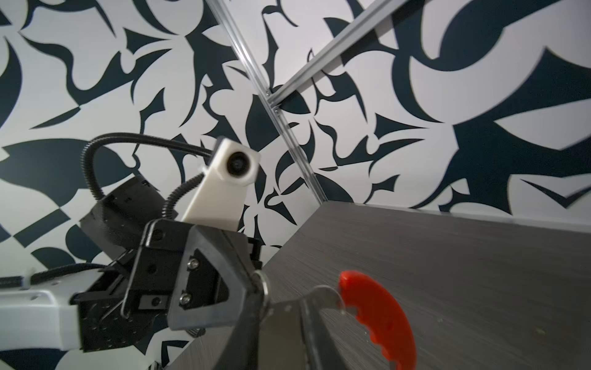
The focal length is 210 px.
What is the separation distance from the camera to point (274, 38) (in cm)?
57.7

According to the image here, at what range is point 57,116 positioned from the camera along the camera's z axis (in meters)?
0.483

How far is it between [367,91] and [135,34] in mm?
621

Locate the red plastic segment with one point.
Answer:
(381, 317)

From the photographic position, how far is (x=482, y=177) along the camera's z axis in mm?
392

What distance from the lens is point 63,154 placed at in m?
0.487

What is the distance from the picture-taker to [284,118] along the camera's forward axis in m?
0.745

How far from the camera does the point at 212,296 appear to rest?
5.55 inches

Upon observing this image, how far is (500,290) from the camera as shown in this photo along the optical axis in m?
0.297

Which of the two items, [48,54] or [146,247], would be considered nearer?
[146,247]

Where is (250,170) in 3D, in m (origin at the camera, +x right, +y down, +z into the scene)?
(-0.030, -0.013, 0.177)

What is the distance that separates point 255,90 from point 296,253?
52.7 centimetres

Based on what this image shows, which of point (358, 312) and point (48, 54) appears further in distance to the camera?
point (48, 54)

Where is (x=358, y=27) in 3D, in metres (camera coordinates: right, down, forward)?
(0.138, -0.277, 0.385)

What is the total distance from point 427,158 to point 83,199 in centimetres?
80.9

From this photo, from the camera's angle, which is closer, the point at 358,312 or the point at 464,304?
the point at 358,312

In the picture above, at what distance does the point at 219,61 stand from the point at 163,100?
21.3 centimetres

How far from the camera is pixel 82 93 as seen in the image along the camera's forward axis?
0.504 metres
